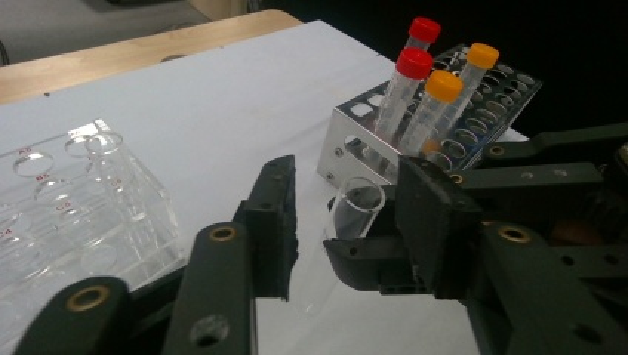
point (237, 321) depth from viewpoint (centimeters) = 4.8
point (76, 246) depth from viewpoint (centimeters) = 14.8
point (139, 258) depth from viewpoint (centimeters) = 19.5
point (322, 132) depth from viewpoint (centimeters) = 34.3
